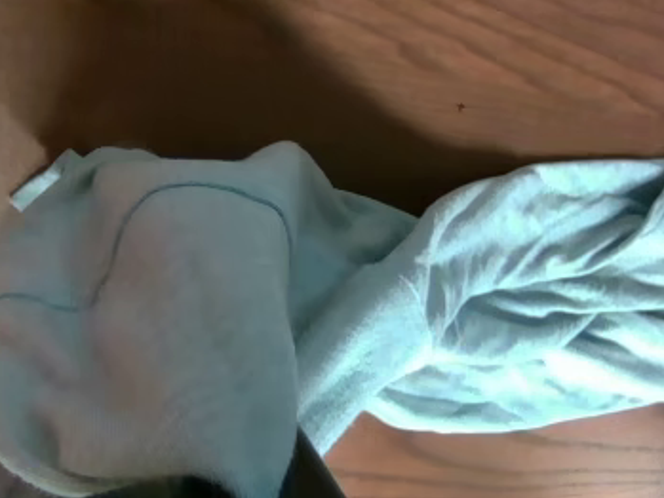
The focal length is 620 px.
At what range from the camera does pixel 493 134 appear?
39.2 centimetres

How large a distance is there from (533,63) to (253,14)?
0.601ft

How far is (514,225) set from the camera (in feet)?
1.246

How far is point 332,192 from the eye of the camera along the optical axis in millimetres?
333

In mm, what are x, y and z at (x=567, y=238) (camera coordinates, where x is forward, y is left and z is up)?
(405, -146, 7)

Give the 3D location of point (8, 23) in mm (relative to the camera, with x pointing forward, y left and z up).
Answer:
(265, 149, 104)

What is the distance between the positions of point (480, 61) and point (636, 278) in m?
0.182

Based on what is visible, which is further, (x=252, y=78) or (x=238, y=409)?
(x=252, y=78)

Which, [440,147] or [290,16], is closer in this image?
[290,16]

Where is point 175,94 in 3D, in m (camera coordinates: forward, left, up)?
(0.305, 0.079, 0.079)

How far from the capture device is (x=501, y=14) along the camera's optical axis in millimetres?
379

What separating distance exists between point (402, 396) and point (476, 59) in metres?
0.206

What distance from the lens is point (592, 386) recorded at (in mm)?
431

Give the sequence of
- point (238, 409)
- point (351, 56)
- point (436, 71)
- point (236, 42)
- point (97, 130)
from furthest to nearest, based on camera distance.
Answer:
point (436, 71) > point (351, 56) > point (236, 42) > point (97, 130) > point (238, 409)

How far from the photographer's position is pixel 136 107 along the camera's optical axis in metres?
0.297

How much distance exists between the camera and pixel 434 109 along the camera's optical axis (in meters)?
0.371

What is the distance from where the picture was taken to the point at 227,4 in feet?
1.009

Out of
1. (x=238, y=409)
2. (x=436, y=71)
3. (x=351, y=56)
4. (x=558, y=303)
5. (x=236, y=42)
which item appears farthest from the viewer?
(x=558, y=303)

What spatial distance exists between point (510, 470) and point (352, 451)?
130mm

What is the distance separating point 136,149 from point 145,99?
25 millimetres

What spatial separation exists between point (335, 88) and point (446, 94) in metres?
0.072

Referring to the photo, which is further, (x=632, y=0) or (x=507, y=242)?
(x=632, y=0)

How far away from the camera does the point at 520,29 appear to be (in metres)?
0.387
